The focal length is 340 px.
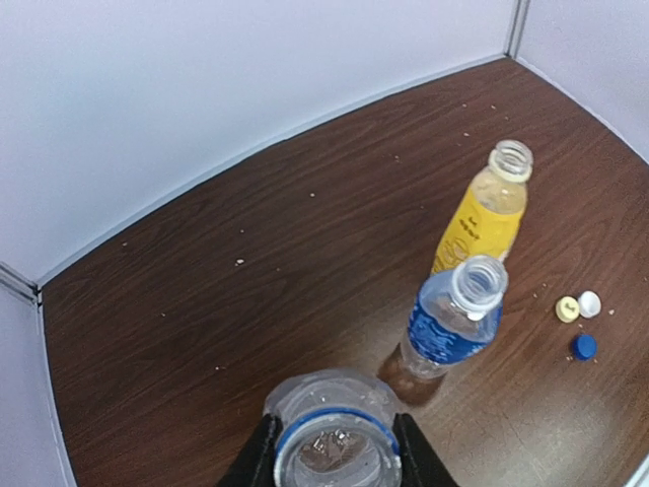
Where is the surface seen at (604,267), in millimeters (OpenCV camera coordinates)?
(384, 19, 378)

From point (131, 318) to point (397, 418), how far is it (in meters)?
0.441

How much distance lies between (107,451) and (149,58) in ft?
1.669

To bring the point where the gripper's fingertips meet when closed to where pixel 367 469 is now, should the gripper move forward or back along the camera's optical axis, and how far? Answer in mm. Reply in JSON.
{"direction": "back", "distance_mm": 23}

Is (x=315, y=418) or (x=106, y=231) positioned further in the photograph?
(x=106, y=231)

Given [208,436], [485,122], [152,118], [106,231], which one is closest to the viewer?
[208,436]

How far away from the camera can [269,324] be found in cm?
39.1

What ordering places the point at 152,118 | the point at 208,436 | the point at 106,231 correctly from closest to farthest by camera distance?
the point at 208,436 → the point at 152,118 → the point at 106,231

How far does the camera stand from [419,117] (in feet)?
1.799

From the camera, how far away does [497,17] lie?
0.580 m

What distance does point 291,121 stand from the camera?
55.6 centimetres

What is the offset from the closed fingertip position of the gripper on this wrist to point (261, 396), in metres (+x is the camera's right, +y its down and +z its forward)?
(-0.081, 0.104, 0.256)

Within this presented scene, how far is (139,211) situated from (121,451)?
374mm

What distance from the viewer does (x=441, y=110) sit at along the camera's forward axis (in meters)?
0.556

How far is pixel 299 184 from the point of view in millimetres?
494

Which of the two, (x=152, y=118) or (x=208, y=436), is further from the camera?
(x=152, y=118)

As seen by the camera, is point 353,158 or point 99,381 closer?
point 99,381

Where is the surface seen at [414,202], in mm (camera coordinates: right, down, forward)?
(111, -71, 458)

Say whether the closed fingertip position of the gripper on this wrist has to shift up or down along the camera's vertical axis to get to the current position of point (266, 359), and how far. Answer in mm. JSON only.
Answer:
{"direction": "down", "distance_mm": 67}

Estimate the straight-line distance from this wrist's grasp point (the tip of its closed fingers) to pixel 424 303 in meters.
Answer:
0.136

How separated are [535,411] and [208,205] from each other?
51.9 cm

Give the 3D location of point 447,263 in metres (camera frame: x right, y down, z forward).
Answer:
(0.109, 0.009, 0.314)

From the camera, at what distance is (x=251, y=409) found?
34.2 cm

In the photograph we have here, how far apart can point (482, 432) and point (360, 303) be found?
203 mm

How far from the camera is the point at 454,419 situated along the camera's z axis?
1.040 ft

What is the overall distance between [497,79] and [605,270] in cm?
45.6

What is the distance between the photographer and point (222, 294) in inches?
16.36
